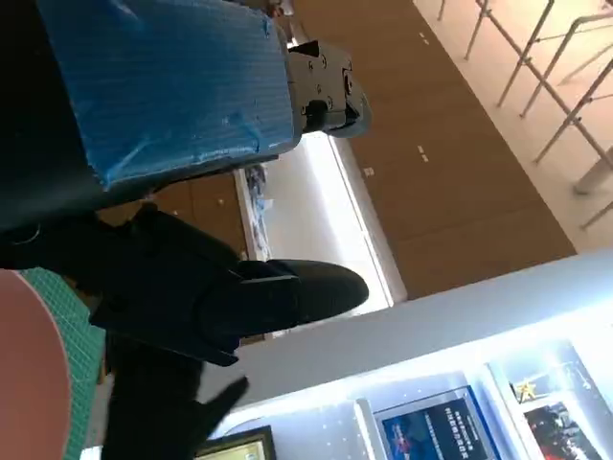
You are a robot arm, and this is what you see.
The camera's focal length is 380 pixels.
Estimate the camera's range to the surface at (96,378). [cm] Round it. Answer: 52 cm
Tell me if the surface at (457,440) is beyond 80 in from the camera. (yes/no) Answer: no
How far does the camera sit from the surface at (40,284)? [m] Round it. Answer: 0.46 m
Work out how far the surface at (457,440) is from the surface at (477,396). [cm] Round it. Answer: 13 cm
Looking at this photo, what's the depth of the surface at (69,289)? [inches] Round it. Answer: 20 in
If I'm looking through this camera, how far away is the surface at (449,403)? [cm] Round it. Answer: 104 cm
